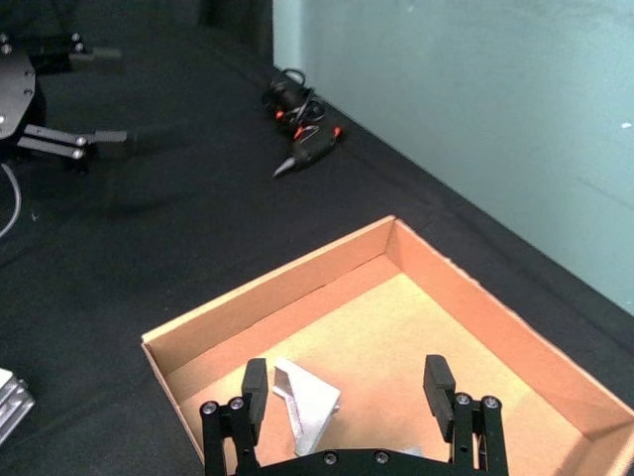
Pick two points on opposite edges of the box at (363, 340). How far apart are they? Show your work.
Physical size ≈ 24.5 cm
Opposite edges: (157, 328), (561, 352)
Apparent size = √((561 − 157)² + (352 − 328)²) = 405 px
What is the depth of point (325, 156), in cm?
43.4
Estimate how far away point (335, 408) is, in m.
0.214
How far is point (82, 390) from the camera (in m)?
0.228
